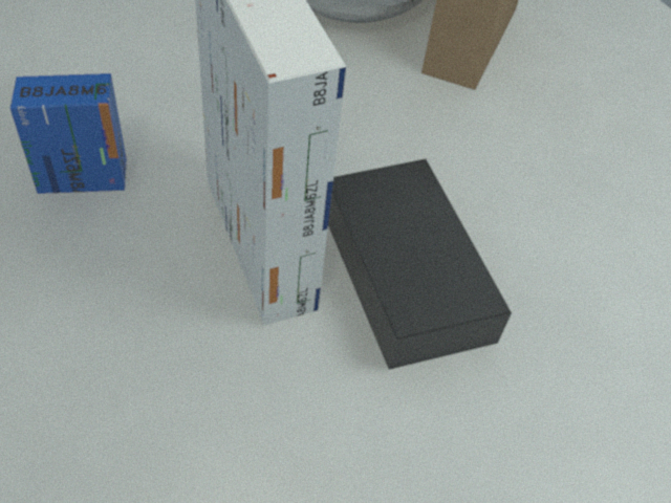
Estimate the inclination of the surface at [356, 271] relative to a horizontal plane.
approximately 90°
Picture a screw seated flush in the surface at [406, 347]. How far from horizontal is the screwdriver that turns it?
approximately 0°
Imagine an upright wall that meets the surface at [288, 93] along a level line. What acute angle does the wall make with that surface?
approximately 0°
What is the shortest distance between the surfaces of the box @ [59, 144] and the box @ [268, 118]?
approximately 2 inches
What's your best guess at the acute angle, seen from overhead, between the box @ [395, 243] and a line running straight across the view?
approximately 71°
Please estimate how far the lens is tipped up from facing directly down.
approximately 38°
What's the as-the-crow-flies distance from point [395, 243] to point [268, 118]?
approximately 5 inches
